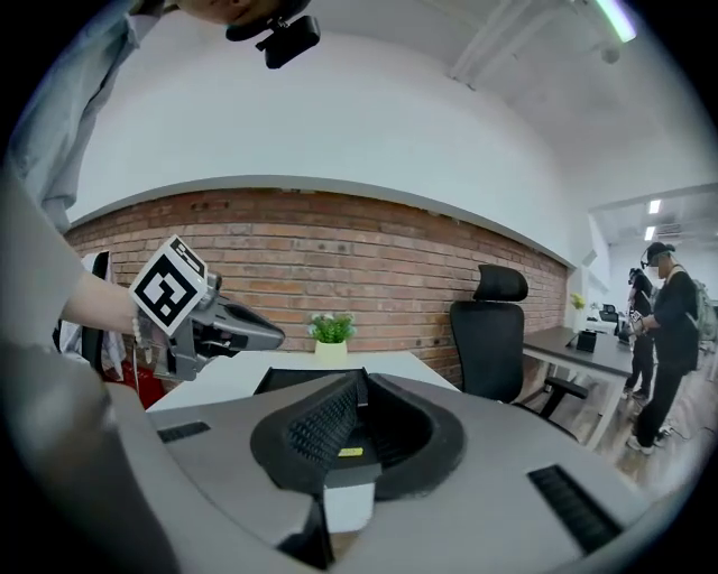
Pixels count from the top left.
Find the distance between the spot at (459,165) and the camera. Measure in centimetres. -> 69.0 centimetres.
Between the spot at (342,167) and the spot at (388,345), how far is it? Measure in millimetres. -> 787 millimetres.
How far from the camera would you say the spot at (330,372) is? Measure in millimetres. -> 408 millimetres.
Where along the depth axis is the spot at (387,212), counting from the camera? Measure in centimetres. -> 75.9 centimetres.
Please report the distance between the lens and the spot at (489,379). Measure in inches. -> 26.2 inches.
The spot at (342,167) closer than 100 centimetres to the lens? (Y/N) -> Y.
